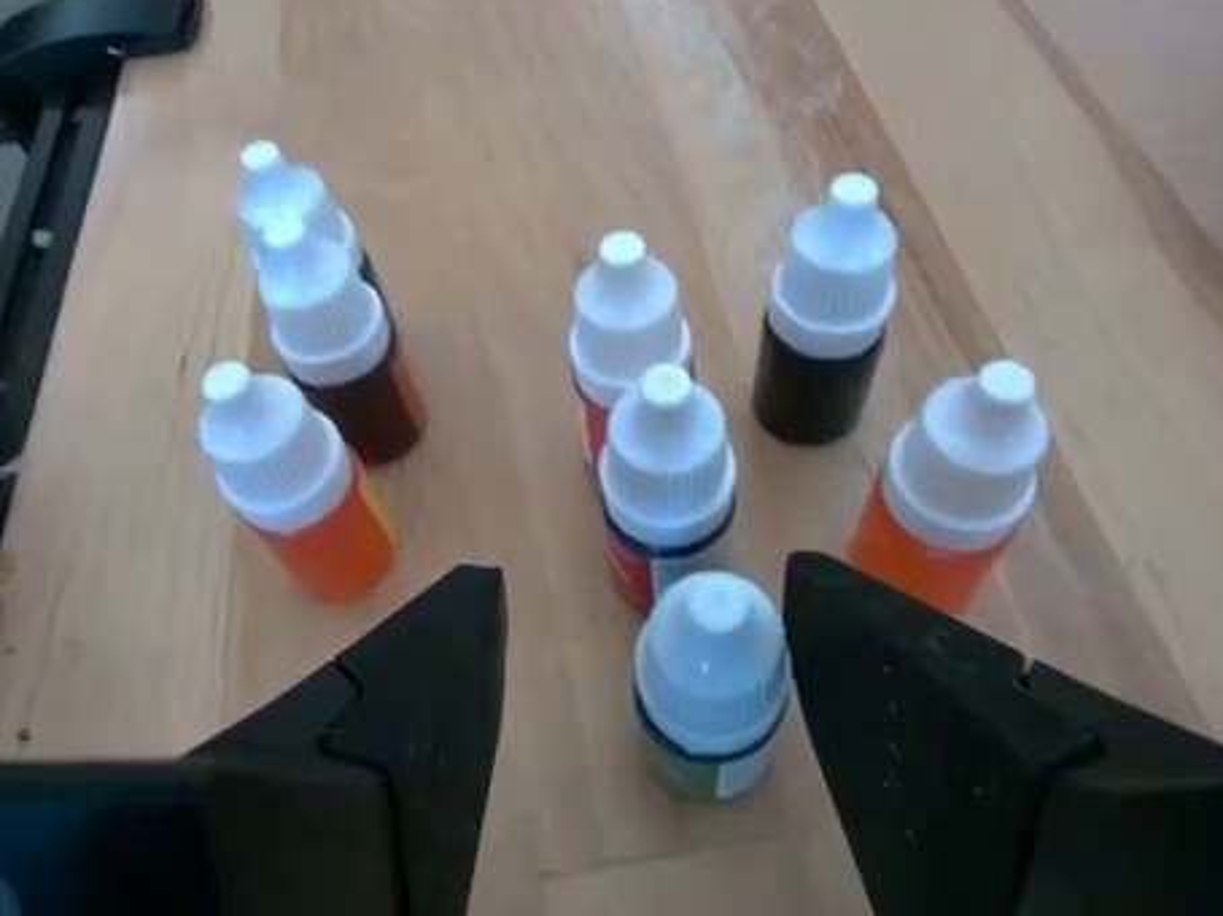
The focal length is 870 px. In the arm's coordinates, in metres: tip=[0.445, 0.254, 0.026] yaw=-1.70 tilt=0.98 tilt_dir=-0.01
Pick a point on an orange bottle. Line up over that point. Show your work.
Orange bottle: pixel (284, 486)
Spot straight below the gripper: (648, 582)
Offset right in the picture ≈ -0.047 m
Offset up in the picture ≈ 0.014 m
Picture right, in the arm's axes = (cos(yaw), sin(yaw)) = (cos(-1.70), sin(-1.70)) = (-0.129, -0.992)
Picture up, in the arm's axes = (-sin(yaw), cos(yaw)) = (0.992, -0.129)
Move = offset right · picture right + offset up · picture up = -0.047 · (-0.129, -0.992) + 0.014 · (0.992, -0.129) = (0.020, 0.045) m
New position = tip + move = (0.445, 0.254) + (0.020, 0.045) = (0.465, 0.299) m
Length of the move = √(0.020² + 0.045²) = 0.049 m
Lined up already (within 0.02 m)? 0.049 ≥ 0.02, so no
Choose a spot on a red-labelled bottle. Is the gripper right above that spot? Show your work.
Red-labelled bottle: pixel (661, 488)
Spot straight below the gripper: (648, 582)
Offset right in the picture ≈ 0.003 m
Offset up in the picture ≈ 0.008 m
Picture right, in the arm's axes = (cos(yaw), sin(yaw)) = (cos(-1.70), sin(-1.70)) = (-0.129, -0.992)
Picture up, in the arm's axes = (-sin(yaw), cos(yaw)) = (0.992, -0.129)
Move = offset right · picture right + offset up · picture up = 0.003 · (-0.129, -0.992) + 0.008 · (0.992, -0.129) = (0.008, -0.004) m
New position = tip + move = (0.445, 0.254) + (0.008, -0.004) = (0.453, 0.250) m
Length of the move = √(0.008² + (-0.004)²) = 0.009 m
Lined up (within 0.02 m)? 0.009 < 0.02, so yes
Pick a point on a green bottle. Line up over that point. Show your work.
Green bottle: pixel (715, 685)
Spot straight below the gripper: (648, 582)
Offset right in the picture ≈ 0.007 m
Offset up in the picture ≈ -0.013 m
Picture right, in the arm's axes = (cos(yaw), sin(yaw)) = (cos(-1.70), sin(-1.70)) = (-0.129, -0.992)
Picture up, in the arm's axes = (-sin(yaw), cos(yaw)) = (0.992, -0.129)
Move = offset right · picture right + offset up · picture up = 0.007 · (-0.129, -0.992) + (-0.013) · (0.992, -0.129) = (-0.014, -0.005) m
New position = tip + move = (0.445, 0.254) + (-0.014, -0.005) = (0.431, 0.249) m
Length of the move = √((-0.014)² + (-0.005)²) = 0.015 m
Lined up already (within 0.02 m)? 0.015 < 0.02, so yes
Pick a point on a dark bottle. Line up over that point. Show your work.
Dark bottle: pixel (825, 311)
Spot straight below the gripper: (648, 582)
Offset right in the picture ≈ 0.027 m
Offset up in the picture ≈ 0.038 m
Picture right, in the arm's axes = (cos(yaw), sin(yaw)) = (cos(-1.70), sin(-1.70)) = (-0.129, -0.992)
Picture up, in the arm's axes = (-sin(yaw), cos(yaw)) = (0.992, -0.129)
Move = offset right · picture right + offset up · picture up = 0.027 · (-0.129, -0.992) + 0.038 · (0.992, -0.129) = (0.034, -0.032) m
New position = tip + move = (0.445, 0.254) + (0.034, -0.032) = (0.479, 0.222) m
Length of the move = √(0.034² + (-0.032)²) = 0.047 m
Lined up already (within 0.02 m)? 0.047 ≥ 0.02, so no
